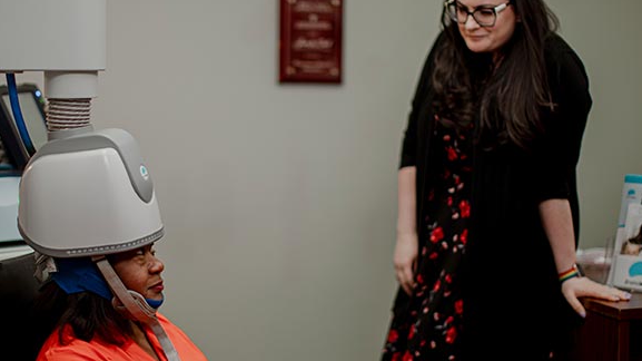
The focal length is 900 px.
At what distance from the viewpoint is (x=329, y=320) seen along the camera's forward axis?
2.91m

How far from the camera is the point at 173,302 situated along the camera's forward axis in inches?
109

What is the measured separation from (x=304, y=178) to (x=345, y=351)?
0.58 m

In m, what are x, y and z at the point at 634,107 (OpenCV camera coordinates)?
(1.07, -0.25, 3.13)

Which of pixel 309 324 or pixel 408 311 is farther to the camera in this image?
pixel 309 324

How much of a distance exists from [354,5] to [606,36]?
2.92 ft

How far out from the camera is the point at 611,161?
10.3 ft

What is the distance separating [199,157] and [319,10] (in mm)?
585

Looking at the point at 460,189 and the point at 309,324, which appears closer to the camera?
the point at 460,189

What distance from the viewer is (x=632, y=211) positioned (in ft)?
8.37

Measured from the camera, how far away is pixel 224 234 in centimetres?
279

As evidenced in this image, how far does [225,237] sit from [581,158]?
1.25 meters

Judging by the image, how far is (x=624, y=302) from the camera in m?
2.36

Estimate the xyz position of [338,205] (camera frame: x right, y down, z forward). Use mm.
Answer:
(57, 80, 2883)

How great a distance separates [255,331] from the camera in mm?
2841

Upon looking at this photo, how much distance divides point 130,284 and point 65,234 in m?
0.16

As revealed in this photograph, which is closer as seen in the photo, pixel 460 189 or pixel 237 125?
pixel 460 189

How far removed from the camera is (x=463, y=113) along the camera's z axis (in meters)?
2.26

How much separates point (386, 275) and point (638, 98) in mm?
1067

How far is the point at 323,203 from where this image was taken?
287cm

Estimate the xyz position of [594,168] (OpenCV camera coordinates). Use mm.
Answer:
(934, -40, 3120)
